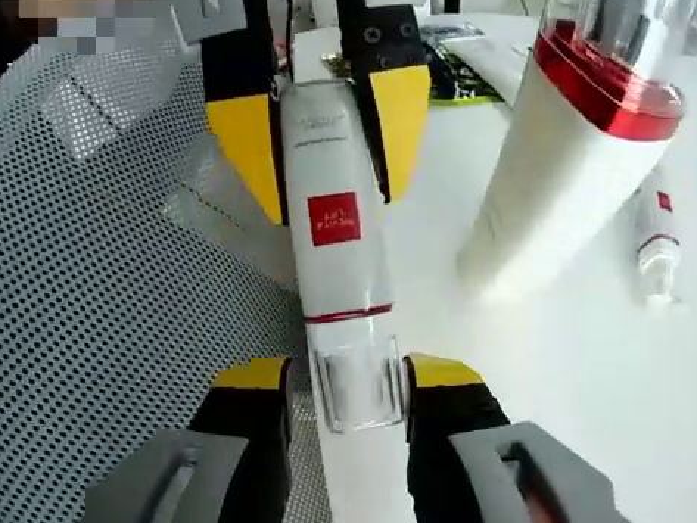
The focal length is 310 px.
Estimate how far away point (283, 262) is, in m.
0.178
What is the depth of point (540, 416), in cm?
10.9
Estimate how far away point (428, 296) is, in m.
0.153
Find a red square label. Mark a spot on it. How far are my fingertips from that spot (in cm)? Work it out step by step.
Where the fingertips would meet: at (373, 350), depth: about 12.8 cm
Red square label: at (333, 212), depth: about 9.2 cm
Ahead = object depth - fingertip depth = 9.2 - 12.8 = -3.6 cm
Right of the fingertips: about -1.5 cm
Down from the fingertips: about -5.8 cm
Total distance = sqrt(ahead^2 + right^2 + down^2) = sqrt((-3.6)^2 + (-1.5)^2 + (-5.8)^2) = 7.0 cm
